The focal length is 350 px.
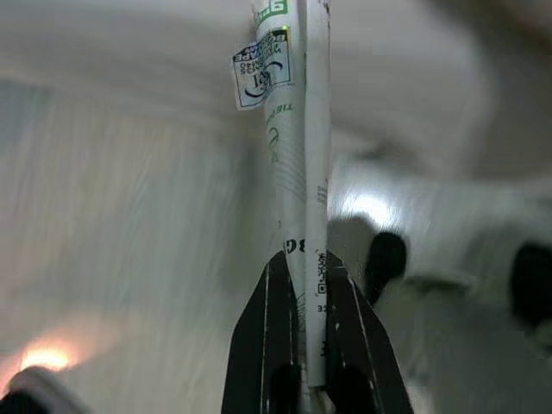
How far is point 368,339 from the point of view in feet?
0.235

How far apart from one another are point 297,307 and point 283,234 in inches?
0.69

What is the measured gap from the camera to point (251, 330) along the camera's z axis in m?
0.073

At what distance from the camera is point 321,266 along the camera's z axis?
81mm

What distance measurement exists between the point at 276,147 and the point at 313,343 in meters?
0.050

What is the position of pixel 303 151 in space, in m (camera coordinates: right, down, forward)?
(0.007, -0.014, 0.092)

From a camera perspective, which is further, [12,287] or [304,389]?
[12,287]

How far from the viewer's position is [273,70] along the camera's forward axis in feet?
0.328

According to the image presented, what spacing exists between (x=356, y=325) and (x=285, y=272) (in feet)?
0.073

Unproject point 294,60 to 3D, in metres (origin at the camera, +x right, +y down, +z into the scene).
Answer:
(0.005, -0.041, 0.100)

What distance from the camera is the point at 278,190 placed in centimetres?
9.0

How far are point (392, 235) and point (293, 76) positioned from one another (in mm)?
533

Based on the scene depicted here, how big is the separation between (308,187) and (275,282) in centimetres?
2.4

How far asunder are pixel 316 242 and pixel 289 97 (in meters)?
0.042

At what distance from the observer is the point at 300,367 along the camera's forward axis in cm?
7.2

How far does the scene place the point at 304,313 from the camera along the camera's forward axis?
7.9cm

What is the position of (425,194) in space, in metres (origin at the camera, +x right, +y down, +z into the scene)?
(0.239, -0.015, 0.562)

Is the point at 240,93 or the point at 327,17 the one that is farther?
the point at 240,93

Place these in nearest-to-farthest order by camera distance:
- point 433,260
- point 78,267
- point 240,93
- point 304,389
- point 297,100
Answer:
point 304,389, point 297,100, point 240,93, point 433,260, point 78,267

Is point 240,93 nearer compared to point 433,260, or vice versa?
point 240,93

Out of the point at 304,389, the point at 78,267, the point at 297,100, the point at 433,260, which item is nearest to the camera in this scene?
the point at 304,389

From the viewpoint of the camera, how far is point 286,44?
101 millimetres

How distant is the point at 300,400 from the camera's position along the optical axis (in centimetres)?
6.9
